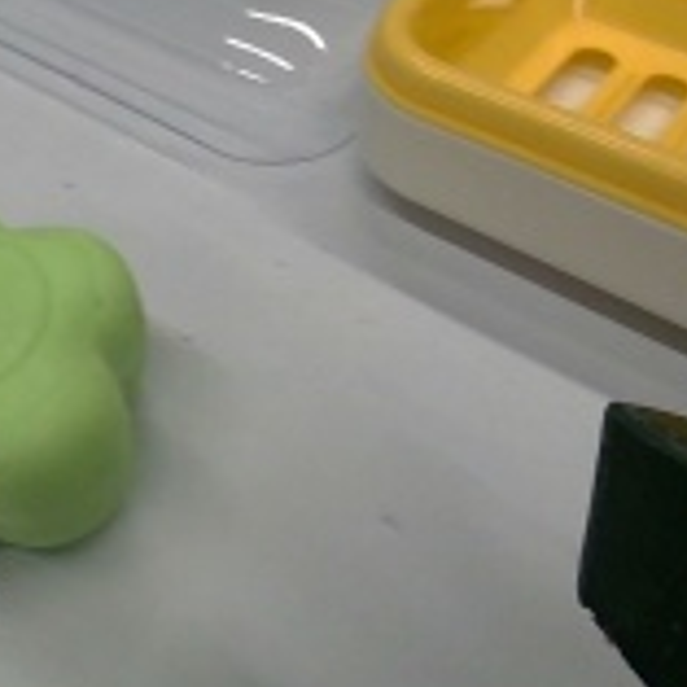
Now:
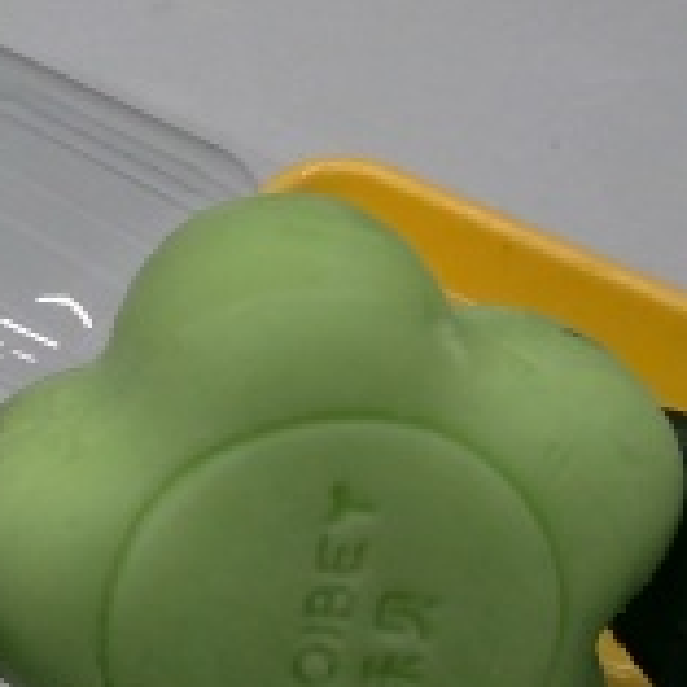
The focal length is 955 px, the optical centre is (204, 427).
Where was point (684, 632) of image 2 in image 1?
on the gripper
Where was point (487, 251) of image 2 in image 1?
out of view
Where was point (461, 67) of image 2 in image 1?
out of view
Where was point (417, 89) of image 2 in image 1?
out of view
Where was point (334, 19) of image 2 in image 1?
out of view
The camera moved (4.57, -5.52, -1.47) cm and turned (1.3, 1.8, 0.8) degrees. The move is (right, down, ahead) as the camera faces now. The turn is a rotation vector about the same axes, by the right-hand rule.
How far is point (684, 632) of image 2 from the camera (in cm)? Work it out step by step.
In image 1: it moves with the camera, so can't triangulate
Depth by eye ≈ 8.2 cm
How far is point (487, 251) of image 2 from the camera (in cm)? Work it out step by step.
In image 1: out of view, so can't triangulate
Depth by eye ≈ 21.6 cm
